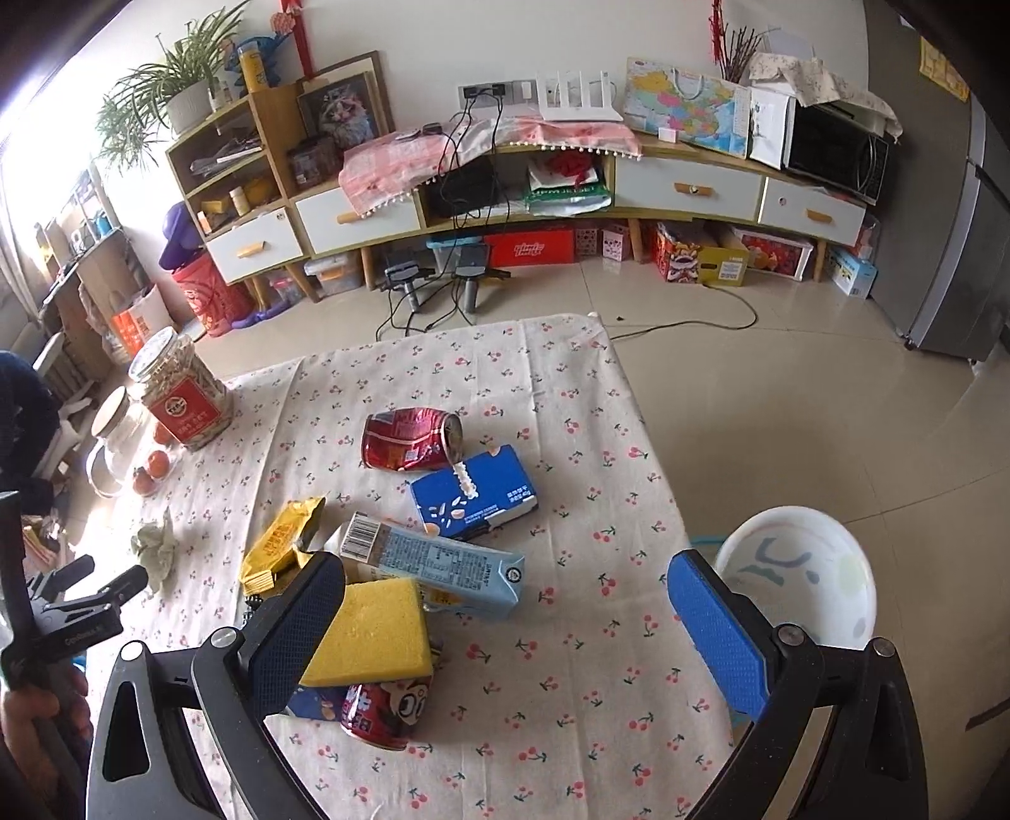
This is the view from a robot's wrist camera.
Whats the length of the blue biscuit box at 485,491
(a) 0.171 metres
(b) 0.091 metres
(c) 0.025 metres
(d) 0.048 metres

b

